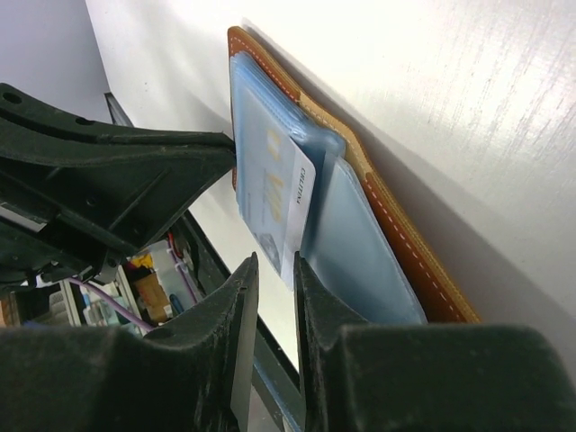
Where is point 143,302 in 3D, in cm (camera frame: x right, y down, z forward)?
(-101.1, 58.4, 241.9)

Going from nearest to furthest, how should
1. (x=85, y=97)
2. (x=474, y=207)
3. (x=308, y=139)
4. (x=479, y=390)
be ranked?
(x=479, y=390)
(x=474, y=207)
(x=308, y=139)
(x=85, y=97)

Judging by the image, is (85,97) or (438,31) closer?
(438,31)

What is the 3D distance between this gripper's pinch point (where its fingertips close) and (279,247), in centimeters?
2.0

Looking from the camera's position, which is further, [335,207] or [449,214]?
[335,207]

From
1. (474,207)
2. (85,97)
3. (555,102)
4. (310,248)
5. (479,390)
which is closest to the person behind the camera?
(479,390)

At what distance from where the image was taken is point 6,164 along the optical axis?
161mm

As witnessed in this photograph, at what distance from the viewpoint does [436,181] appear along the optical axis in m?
0.10

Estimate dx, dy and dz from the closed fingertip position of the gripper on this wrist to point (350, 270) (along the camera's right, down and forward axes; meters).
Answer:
(0.027, -0.001, -0.027)

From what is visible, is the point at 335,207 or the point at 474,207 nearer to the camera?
the point at 474,207

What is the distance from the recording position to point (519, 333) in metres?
0.03

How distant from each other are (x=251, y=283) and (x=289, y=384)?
0.22m

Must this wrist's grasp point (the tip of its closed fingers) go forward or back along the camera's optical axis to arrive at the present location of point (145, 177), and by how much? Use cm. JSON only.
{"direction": "forward", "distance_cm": 4.0}

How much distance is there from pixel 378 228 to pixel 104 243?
164mm

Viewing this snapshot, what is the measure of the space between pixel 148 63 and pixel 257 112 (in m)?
0.23

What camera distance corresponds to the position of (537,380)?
31 mm

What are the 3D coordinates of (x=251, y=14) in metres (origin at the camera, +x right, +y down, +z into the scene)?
(-0.017, -0.086, 0.149)

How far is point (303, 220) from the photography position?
0.14m

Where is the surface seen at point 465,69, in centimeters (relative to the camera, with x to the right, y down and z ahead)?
(4.1, -3.4, 8.1)

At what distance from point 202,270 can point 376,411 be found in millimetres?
417

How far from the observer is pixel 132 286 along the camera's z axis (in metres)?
2.50

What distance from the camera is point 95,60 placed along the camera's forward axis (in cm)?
57.9

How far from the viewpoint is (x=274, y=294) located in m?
0.24

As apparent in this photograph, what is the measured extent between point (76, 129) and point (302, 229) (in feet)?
0.44

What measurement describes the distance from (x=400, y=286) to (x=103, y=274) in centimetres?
16.3

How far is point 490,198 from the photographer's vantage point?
8.7 centimetres

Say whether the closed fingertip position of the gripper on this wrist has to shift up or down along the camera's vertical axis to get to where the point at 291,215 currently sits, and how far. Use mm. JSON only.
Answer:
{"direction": "up", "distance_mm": 21}
